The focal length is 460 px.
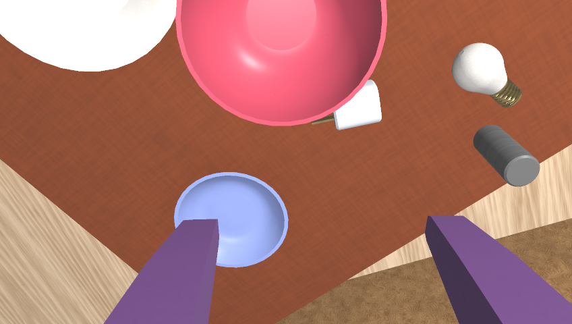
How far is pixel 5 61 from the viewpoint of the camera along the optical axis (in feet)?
1.079

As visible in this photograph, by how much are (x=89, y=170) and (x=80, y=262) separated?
0.320 feet

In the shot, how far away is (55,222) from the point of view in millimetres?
392

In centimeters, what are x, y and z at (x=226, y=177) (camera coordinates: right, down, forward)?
(-4.6, 1.2, 36.0)

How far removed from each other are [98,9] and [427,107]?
245mm

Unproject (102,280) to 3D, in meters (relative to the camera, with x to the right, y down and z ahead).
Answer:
(-0.169, 0.109, 0.421)

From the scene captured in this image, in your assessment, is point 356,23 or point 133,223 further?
point 133,223

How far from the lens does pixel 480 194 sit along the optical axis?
38.4cm

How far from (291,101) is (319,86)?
0.071ft

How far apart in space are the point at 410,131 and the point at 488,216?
111 millimetres

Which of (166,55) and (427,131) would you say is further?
(427,131)

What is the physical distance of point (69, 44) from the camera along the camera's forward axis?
0.313m

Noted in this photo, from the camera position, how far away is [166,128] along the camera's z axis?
354mm

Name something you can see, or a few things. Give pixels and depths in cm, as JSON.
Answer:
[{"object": "bowl", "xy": [281, 54], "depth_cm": 32.5}, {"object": "plug", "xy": [357, 109], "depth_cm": 32.4}, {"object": "bulb", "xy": [485, 73], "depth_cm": 30.4}, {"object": "cylinder", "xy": [506, 156], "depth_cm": 31.4}]

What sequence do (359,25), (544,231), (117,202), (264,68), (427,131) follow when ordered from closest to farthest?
(359,25)
(264,68)
(427,131)
(117,202)
(544,231)

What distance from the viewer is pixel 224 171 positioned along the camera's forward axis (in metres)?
0.371

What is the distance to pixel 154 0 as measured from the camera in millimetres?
302

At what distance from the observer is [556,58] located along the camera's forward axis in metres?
0.334
